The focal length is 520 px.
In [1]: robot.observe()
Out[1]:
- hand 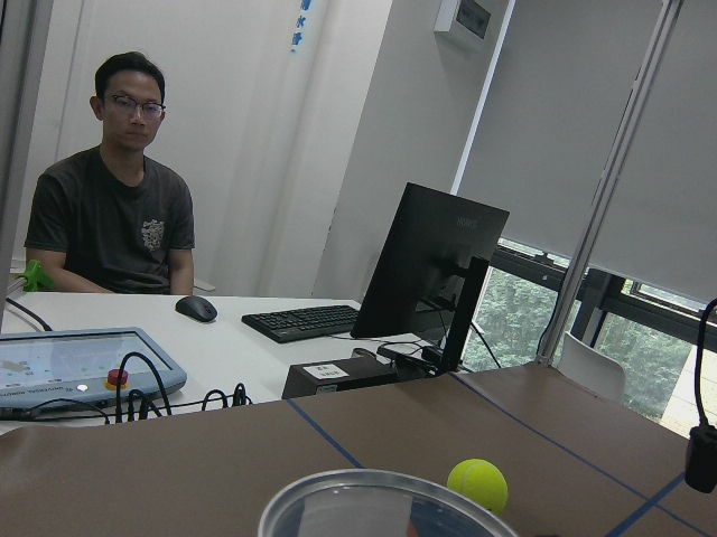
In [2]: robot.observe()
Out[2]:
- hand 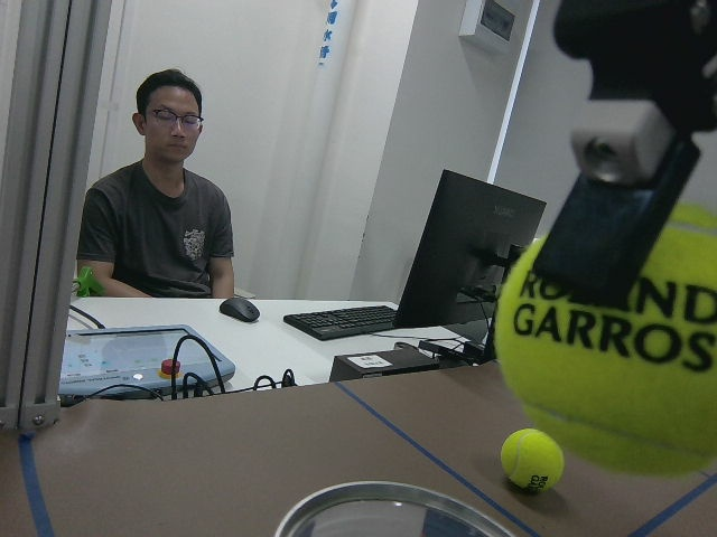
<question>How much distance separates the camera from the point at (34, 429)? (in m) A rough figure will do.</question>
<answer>0.5</answer>
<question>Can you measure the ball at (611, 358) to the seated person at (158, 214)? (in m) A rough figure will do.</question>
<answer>1.6</answer>
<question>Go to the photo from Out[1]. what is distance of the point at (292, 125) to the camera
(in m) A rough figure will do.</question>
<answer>2.6</answer>
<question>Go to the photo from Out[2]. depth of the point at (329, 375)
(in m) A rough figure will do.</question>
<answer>1.1</answer>
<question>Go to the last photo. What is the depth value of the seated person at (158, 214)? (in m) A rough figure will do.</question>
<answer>1.6</answer>
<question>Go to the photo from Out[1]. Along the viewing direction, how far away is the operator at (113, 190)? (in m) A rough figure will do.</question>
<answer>1.5</answer>
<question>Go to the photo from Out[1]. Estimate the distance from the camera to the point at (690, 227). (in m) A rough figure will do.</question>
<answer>2.1</answer>
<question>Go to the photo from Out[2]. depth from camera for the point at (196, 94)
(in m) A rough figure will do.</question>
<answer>1.5</answer>
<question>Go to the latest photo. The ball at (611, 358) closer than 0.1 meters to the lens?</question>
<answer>no</answer>
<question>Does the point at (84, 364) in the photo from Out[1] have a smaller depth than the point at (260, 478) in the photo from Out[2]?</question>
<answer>no</answer>
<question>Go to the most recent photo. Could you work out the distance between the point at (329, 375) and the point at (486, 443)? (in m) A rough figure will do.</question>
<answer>0.4</answer>
